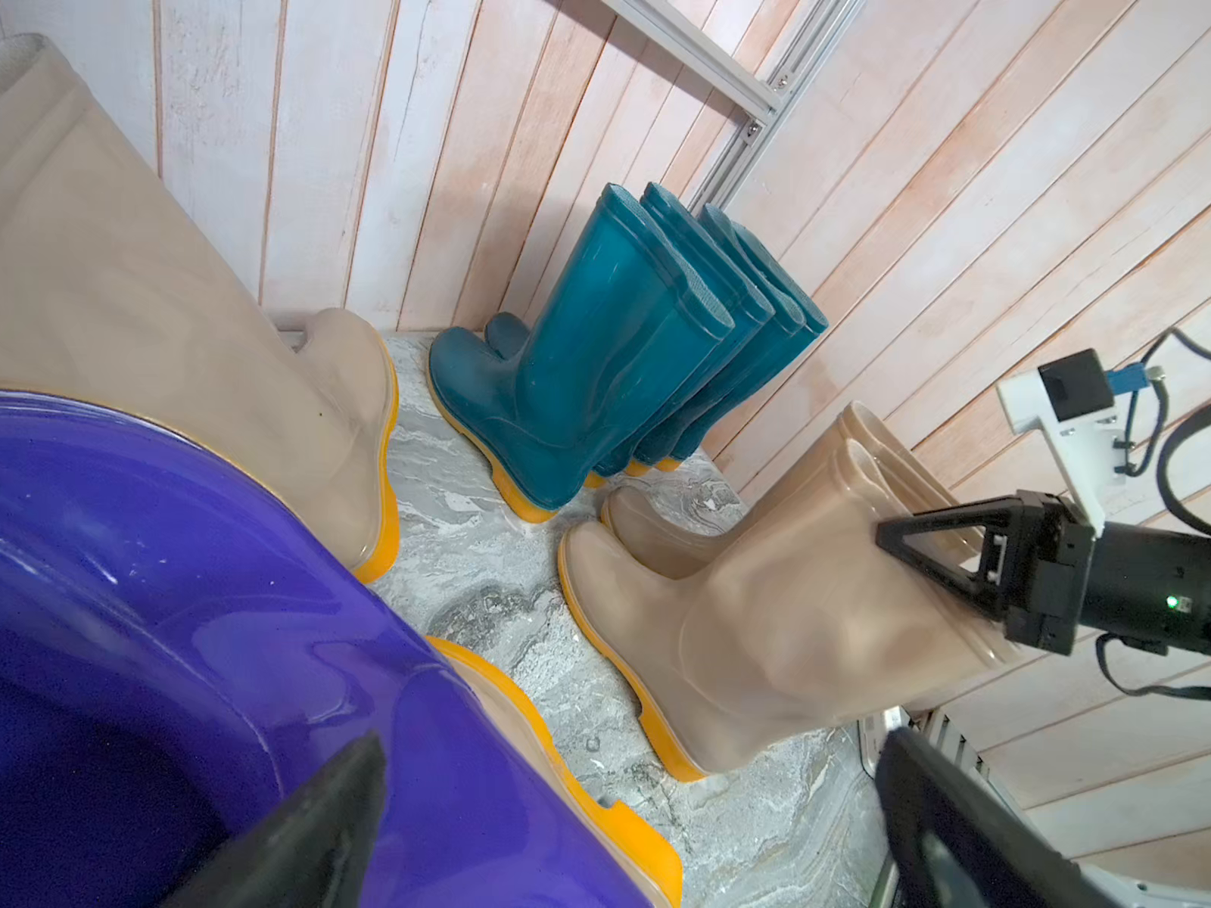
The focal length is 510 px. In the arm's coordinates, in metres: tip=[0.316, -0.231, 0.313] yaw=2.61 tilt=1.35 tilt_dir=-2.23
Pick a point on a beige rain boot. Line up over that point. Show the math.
Beige rain boot: pixel (81, 297)
Going straight down, the gripper lands at: (483, 863)
Offset right in the image: about -0.184 m
Offset up in the image: about 0.135 m
Image right, in the arm's axes = (cos(yaw), sin(yaw)) = (cos(2.61), sin(2.61)) = (-0.862, 0.507)
Image up, in the arm's axes = (-sin(yaw), cos(yaw)) = (-0.507, -0.862)
Move = offset right * image right + offset up * image up = -0.184 * (-0.862, 0.507) + 0.135 * (-0.507, -0.862) = (0.090, -0.210) m
New position = tip + move = (0.316, -0.231) + (0.090, -0.210) = (0.406, -0.441) m
Distance to move = sqrt(0.090^2 + (-0.210)^2) = 0.228 m
Lined up before moving (within 0.02 m)? 0.228 >= 0.02, so no
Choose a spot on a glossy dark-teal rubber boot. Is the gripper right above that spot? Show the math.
Glossy dark-teal rubber boot: pixel (631, 326)
Going straight down, the gripper lands at: (483, 863)
Offset right in the image: about 0.045 m
Offset up in the image: about 0.340 m
Image right, in the arm's axes = (cos(yaw), sin(yaw)) = (cos(2.61), sin(2.61)) = (-0.862, 0.507)
Image up, in the arm's axes = (-sin(yaw), cos(yaw)) = (-0.507, -0.862)
Move = offset right * image right + offset up * image up = 0.045 * (-0.862, 0.507) + 0.340 * (-0.507, -0.862) = (-0.211, -0.270) m
New position = tip + move = (0.316, -0.231) + (-0.211, -0.270) = (0.105, -0.501) m
Distance to move = sqrt((-0.211)^2 + (-0.270)^2) = 0.343 m
Lined up (within 0.02 m)? 0.343 >= 0.02, so no
